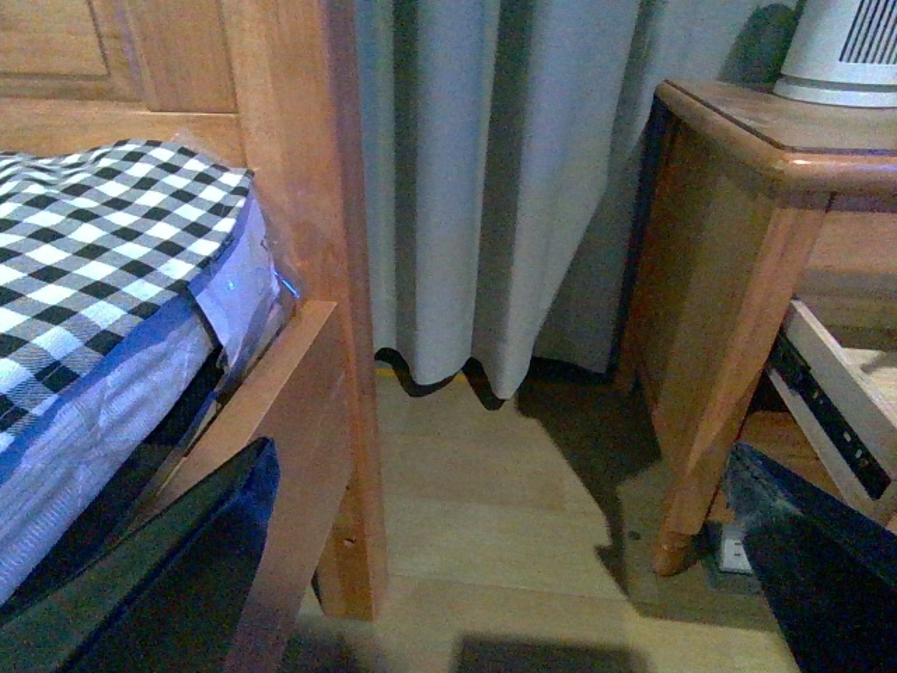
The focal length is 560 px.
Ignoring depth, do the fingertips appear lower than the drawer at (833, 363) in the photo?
Yes.
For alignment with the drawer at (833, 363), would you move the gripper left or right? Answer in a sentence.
The drawer at (833, 363) is positioned to the gripper's right.
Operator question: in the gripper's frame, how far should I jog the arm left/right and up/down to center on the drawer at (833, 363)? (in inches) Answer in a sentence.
The sideways and vertical offset from the gripper's axis to the drawer at (833, 363) is 10.3 inches right and 5.4 inches down.
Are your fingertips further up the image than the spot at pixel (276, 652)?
Yes.
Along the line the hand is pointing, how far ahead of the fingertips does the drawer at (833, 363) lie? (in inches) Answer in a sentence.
The forward offset of the drawer at (833, 363) from the gripper's fingertips along the tool axis is 9.9 inches.
